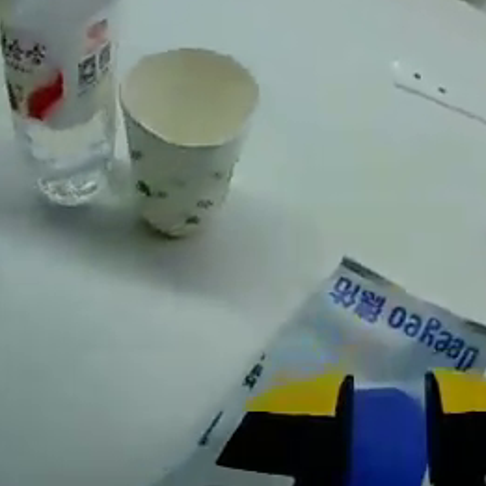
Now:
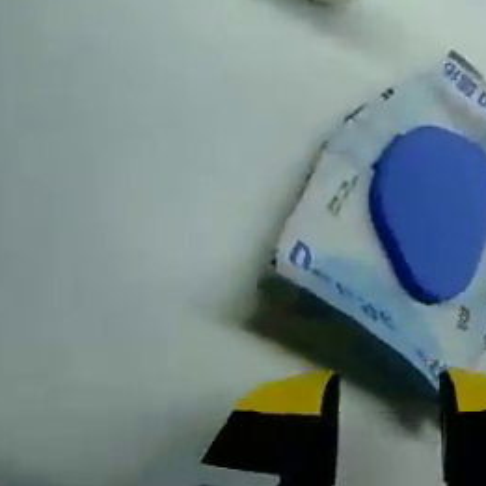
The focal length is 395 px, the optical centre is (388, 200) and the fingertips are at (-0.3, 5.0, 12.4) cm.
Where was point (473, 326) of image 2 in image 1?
out of view
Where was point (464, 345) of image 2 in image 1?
out of view
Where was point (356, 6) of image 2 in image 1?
[219, 216]
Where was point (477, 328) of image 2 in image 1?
out of view
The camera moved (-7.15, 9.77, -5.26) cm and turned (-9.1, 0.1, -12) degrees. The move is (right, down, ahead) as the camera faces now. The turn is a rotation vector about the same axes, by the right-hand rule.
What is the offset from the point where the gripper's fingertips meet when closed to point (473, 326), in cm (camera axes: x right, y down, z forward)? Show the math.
Match in image 1: out of view, so can't triangulate
Depth ≈ 18.4 cm
Right of the camera ≈ 4.2 cm
Down from the camera ≈ 6.2 cm
From the fingertips = (right, down, depth) - fingertips = (4.2, 6.2, 18.4) - (-0.3, 5.0, 12.4) = (4.5, 1.2, 6.0) cm
Would the fingertips close on that exact spot? no
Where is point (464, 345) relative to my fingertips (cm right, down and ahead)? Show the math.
Match in image 1: out of view, so can't triangulate
Depth ≈ 17.5 cm
Right of the camera ≈ 3.6 cm
Down from the camera ≈ 6.8 cm
From the fingertips = (right, down, depth) - fingertips = (3.6, 6.8, 17.5) - (-0.3, 5.0, 12.4) = (3.9, 1.8, 5.1) cm
Would the fingertips close on that exact spot? no
